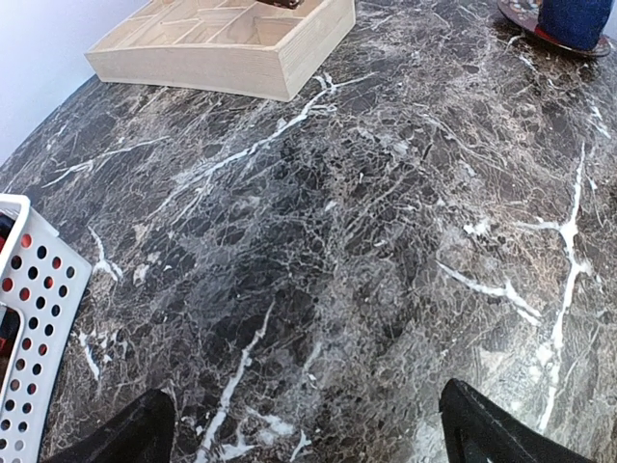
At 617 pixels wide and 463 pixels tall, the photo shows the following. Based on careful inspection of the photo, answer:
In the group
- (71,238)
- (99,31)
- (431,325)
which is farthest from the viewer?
(99,31)

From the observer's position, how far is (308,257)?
0.637ft

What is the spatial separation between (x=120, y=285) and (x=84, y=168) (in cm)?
15.7

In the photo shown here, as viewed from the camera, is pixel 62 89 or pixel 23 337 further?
pixel 62 89

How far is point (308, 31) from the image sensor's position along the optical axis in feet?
0.82

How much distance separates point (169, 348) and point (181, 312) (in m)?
0.02

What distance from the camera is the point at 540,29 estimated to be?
0.899 ft

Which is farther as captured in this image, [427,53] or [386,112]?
[427,53]

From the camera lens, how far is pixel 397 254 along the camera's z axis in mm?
185

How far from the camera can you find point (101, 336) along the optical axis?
0.19 metres

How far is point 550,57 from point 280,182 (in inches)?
13.13

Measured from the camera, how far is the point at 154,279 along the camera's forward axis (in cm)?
20.5

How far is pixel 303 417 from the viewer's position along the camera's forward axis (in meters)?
0.15

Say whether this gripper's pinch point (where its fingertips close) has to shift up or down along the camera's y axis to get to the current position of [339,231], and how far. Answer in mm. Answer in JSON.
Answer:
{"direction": "up", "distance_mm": 54}

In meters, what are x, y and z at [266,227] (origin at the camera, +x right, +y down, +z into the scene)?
(-0.021, -0.004, 0.209)

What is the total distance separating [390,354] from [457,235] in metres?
0.08

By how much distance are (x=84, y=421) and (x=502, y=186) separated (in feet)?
1.06

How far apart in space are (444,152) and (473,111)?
0.193 ft

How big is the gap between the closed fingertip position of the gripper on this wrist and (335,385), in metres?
0.07

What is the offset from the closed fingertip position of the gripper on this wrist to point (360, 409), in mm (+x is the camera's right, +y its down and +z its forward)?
(27, 34, 56)

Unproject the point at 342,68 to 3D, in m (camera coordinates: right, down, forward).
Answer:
(0.040, -0.153, 0.281)

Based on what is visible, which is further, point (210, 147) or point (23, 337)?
point (210, 147)

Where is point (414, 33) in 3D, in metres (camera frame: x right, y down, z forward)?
(0.123, -0.216, 0.300)

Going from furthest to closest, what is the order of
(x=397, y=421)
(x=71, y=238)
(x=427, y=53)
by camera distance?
(x=427, y=53), (x=71, y=238), (x=397, y=421)

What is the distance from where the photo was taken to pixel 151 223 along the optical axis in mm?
229

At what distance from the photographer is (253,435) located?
0.15 m

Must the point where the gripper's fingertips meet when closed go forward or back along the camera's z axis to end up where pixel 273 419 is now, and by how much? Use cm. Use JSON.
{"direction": "forward", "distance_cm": 6.0}
